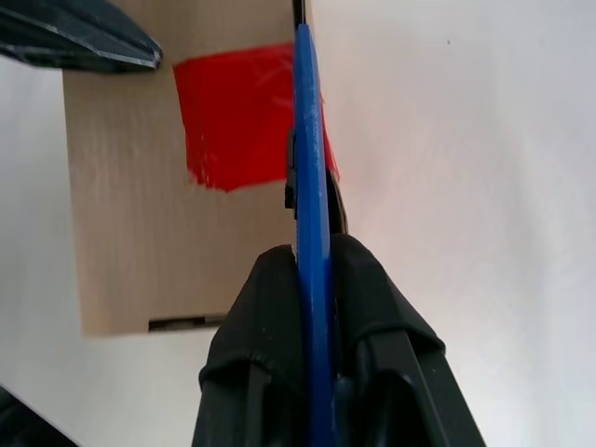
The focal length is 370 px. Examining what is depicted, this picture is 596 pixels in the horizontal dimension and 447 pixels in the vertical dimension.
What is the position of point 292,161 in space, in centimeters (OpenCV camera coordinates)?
(0.0, -1.6, 9.3)

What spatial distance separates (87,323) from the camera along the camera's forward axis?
0.12 meters

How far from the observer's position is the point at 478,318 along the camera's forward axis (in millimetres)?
181

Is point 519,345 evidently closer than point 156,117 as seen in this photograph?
No

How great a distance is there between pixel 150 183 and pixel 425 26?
0.16m

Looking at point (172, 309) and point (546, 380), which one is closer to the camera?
point (172, 309)

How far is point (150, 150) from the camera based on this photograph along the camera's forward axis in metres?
0.12

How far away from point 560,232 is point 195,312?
0.17 metres

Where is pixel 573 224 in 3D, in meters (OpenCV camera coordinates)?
(0.136, 0.001, 0.176)

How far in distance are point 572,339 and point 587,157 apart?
0.287ft

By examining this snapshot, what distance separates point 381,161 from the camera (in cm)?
18.9

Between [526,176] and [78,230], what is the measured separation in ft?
0.65

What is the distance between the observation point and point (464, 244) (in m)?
0.18

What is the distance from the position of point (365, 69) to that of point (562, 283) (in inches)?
5.70

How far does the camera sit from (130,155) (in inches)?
4.88

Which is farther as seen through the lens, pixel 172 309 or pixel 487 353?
pixel 487 353

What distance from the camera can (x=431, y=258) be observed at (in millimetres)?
186

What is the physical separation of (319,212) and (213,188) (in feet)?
0.18

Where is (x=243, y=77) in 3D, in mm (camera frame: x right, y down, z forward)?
(-16, -48, 121)

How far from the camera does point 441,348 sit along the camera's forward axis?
63 mm

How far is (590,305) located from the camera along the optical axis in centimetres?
17.4
